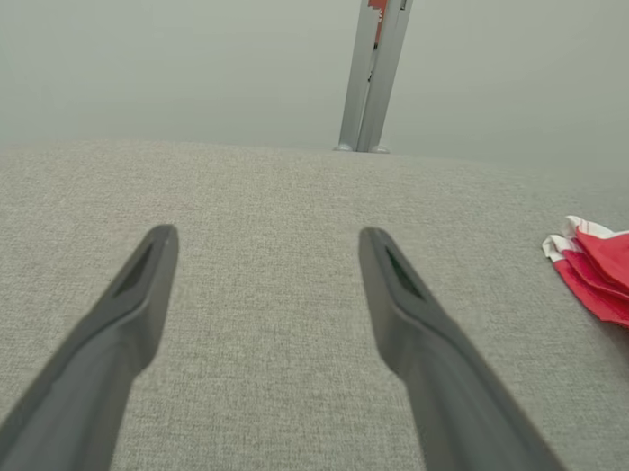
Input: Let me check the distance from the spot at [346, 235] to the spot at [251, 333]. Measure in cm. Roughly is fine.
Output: 11 cm
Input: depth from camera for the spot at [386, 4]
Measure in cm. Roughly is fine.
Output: 66 cm
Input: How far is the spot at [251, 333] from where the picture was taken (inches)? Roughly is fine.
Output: 9 in
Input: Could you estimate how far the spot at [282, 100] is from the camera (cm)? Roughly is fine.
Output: 73 cm
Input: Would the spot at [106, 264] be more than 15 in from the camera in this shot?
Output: no
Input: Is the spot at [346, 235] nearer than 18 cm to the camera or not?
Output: no
